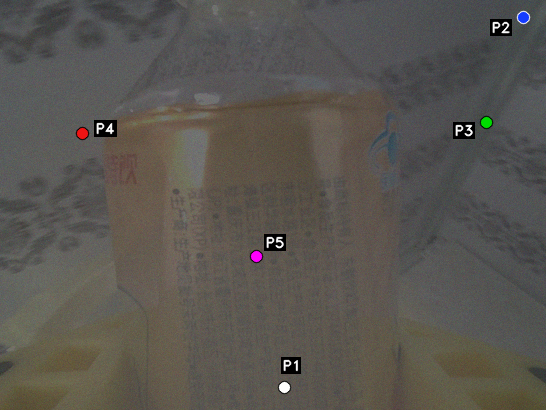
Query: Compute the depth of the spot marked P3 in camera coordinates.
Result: 51.7 centimetres
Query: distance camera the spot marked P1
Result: 6.1 centimetres
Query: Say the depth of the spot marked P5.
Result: 5.8 centimetres
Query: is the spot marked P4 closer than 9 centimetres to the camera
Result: no
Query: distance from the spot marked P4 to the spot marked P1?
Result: 20.3 centimetres
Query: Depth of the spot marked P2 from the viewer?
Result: 41.7 centimetres
